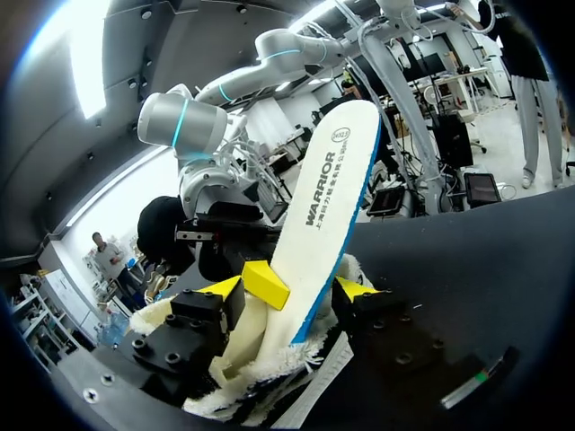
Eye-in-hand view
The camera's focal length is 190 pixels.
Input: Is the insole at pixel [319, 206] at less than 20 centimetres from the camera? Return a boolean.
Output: true
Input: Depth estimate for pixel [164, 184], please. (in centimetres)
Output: 367.4 centimetres
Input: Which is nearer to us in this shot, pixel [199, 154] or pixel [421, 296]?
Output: pixel [421, 296]
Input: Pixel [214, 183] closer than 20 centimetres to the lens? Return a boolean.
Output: false
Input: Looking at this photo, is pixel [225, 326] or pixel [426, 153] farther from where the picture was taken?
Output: pixel [426, 153]
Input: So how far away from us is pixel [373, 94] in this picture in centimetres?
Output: 77.6 centimetres
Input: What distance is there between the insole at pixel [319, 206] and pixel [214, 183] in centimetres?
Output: 19.9 centimetres
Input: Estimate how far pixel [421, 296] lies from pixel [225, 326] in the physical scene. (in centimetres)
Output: 15.7 centimetres
